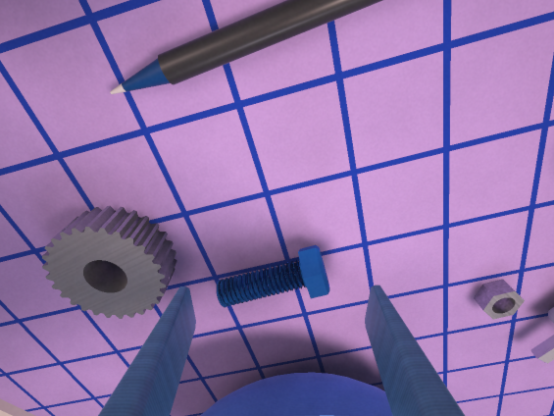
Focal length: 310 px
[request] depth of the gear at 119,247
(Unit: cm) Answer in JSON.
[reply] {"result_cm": 9.1}
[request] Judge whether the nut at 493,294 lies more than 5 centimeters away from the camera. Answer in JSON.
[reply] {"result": true}
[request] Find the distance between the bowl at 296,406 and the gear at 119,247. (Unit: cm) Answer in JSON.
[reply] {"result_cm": 7.6}
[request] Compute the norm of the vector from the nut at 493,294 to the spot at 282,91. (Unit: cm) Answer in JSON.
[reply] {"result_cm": 10.4}
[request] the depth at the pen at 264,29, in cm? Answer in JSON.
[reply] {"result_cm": 7.0}
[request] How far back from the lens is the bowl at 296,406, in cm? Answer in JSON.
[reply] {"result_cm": 9.8}
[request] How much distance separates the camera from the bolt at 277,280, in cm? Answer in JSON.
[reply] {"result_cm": 10.0}
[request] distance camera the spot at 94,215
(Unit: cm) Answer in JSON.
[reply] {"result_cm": 9.6}
